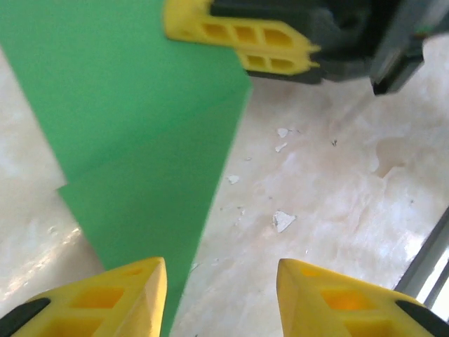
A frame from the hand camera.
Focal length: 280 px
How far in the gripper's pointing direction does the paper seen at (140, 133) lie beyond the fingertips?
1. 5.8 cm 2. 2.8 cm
1.
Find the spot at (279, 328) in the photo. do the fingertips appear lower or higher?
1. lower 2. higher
2.
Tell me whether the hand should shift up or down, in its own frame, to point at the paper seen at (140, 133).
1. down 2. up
2.
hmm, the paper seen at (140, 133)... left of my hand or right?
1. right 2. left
2.
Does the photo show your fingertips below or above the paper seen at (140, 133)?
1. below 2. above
1.
